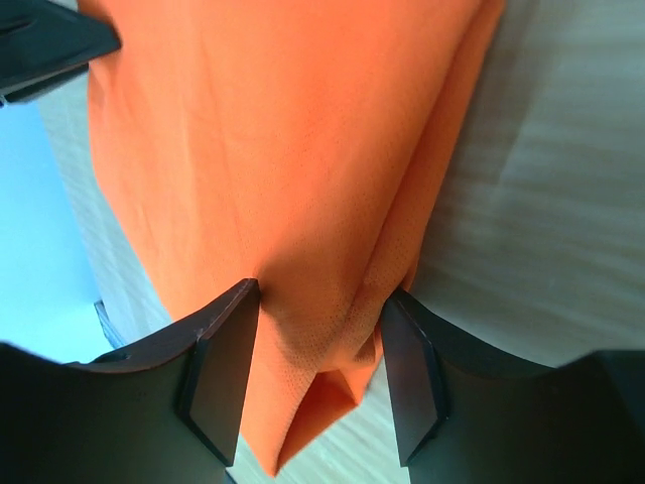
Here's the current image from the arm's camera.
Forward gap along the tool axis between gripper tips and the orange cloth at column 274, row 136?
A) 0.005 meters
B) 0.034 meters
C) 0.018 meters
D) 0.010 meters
B)
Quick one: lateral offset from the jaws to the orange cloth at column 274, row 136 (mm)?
left: 15 millimeters
